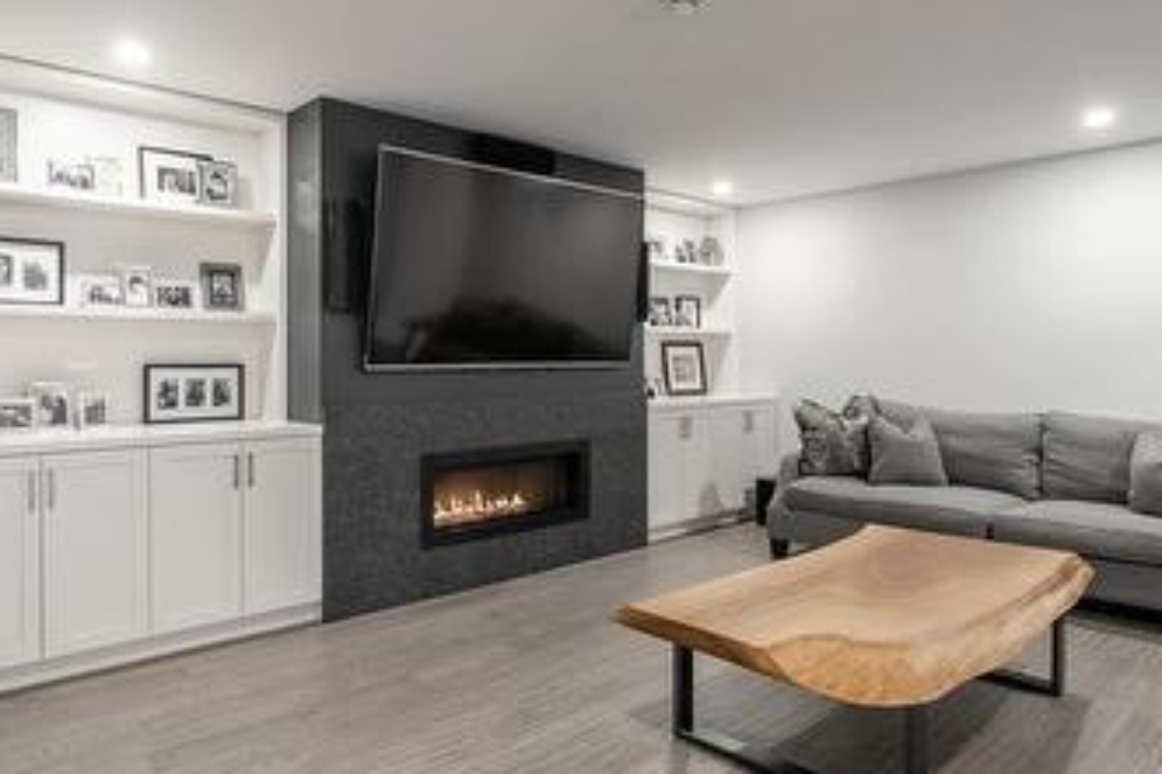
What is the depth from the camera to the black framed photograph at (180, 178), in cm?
366.2
